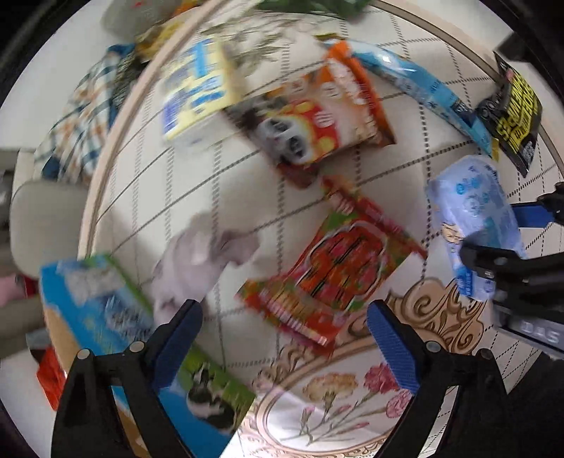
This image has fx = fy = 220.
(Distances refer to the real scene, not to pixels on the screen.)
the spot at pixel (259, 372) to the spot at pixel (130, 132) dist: 30cm.
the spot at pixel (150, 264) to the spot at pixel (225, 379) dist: 14cm.
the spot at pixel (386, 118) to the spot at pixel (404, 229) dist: 8cm.
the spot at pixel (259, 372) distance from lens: 18cm.
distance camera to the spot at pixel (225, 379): 18cm.
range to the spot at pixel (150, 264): 20cm.
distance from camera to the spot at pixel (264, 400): 19cm.
